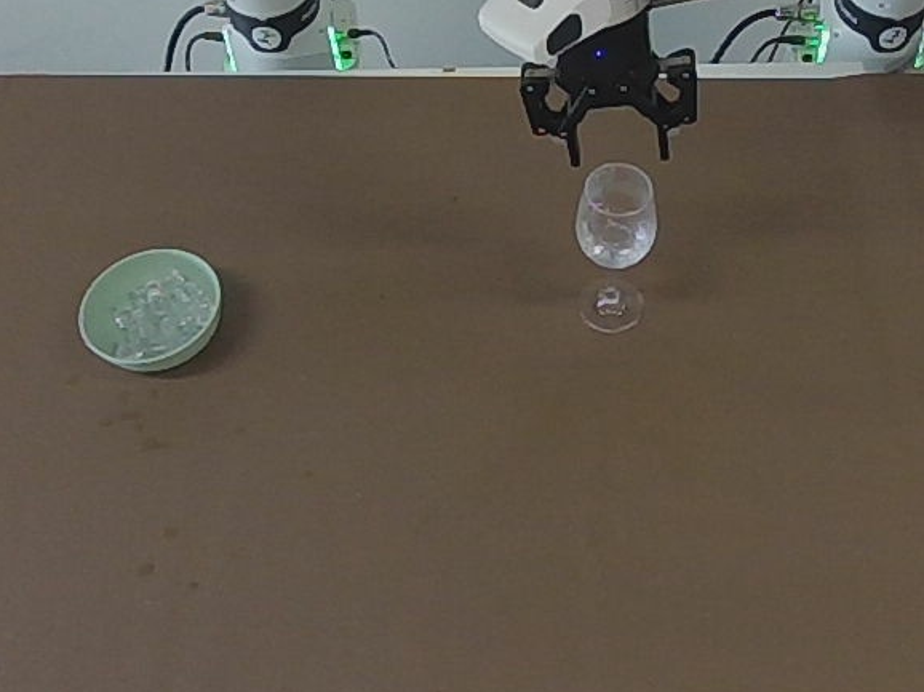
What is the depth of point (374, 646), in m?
0.839
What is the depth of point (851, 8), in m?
1.309
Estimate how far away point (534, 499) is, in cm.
91.9
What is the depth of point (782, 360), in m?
1.014
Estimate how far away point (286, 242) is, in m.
1.087
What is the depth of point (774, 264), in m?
1.083
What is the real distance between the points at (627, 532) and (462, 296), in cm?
31.0
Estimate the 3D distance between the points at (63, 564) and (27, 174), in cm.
48.7
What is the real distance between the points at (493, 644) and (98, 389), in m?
0.470
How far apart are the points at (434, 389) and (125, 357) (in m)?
0.304
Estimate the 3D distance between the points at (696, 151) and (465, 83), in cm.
30.4
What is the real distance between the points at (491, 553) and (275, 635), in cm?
19.5
